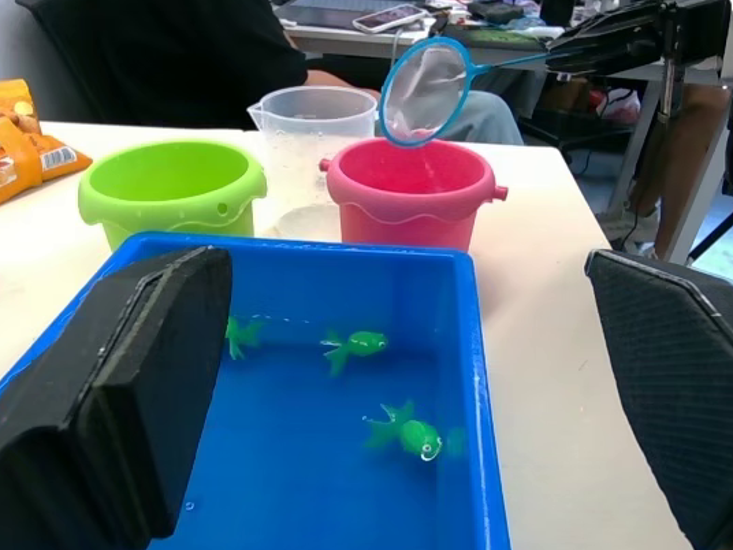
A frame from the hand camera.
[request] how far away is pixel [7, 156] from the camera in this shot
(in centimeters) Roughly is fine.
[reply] 50
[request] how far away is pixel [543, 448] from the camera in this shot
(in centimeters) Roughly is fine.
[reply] 26
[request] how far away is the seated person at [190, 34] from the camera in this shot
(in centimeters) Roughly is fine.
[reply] 87
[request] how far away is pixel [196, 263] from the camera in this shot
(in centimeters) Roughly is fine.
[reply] 8
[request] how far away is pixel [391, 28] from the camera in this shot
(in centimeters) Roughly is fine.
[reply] 112
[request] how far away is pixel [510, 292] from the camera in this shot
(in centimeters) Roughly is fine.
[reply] 40
